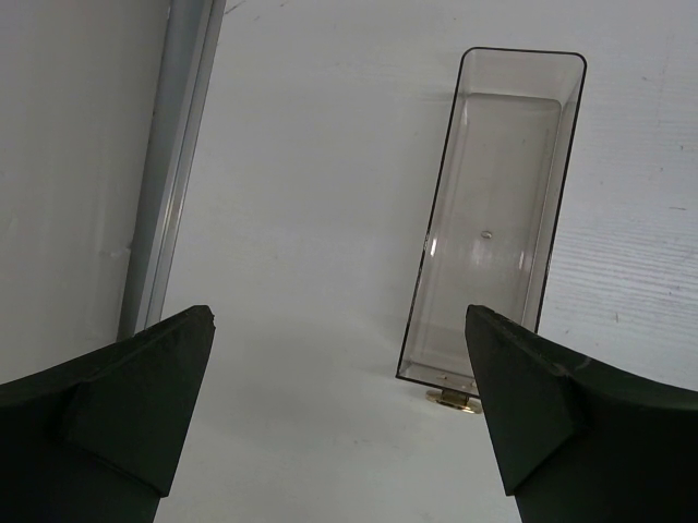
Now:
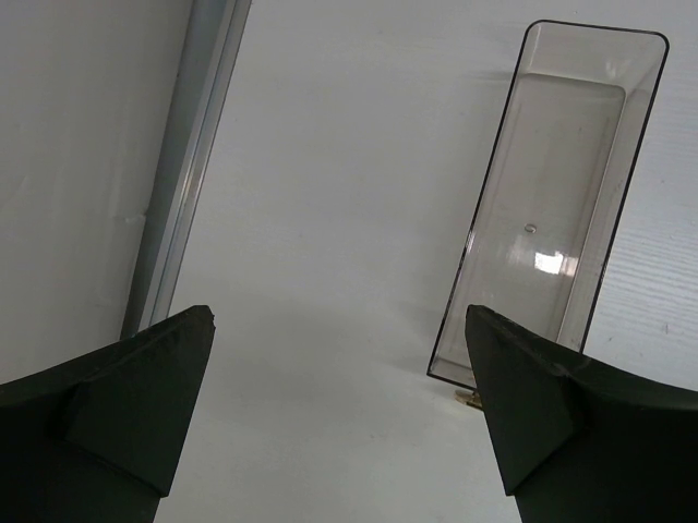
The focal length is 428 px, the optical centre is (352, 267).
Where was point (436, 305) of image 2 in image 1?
[406, 313]
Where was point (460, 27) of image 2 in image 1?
[409, 55]
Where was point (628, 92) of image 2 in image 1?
[563, 104]
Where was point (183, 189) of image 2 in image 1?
[164, 220]
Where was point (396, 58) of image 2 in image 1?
[353, 86]
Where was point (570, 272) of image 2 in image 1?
[526, 273]
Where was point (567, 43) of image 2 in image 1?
[501, 65]
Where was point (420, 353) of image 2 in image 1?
[390, 358]
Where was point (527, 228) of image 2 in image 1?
[483, 234]
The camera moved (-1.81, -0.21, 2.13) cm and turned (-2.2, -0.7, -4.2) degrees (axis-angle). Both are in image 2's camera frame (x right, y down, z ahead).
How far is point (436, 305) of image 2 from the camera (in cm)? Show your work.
Match in image 1: (406, 313)
Lens distortion: small
Corrected for the turn = (406, 313) rotated by (2.2, 0.7, 4.2) degrees = (408, 301)
Shift in x = 408 − 436 = -28 px
Pixels from centre = 408 − 352 = 56 px
Depth = (focal length × move right − pixels from centre × move ahead) / shift = (428 × (-1.81) − 56 × 2.13) / (-28) = (-774.68 − 119.28) / (-28) = -893.96 / (-28) = 31.9 cm
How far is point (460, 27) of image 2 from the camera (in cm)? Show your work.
Match in image 1: (409, 55)
Lens distortion: small
Corrected for the turn = (409, 55) rotated by (2.2, 0.7, 4.2) degrees = (432, 39)
Shift in x = 432 − 460 = -28 px
Pixels from centre = 432 − 352 = 80 px
Depth = (focal length × move right − pixels from centre × move ahead) / shift = (428 × (-1.81) − 80 × 2.13) / (-28) = (-774.68 − 170.4) / (-28) = -945.08 / (-28) = 33.8 cm
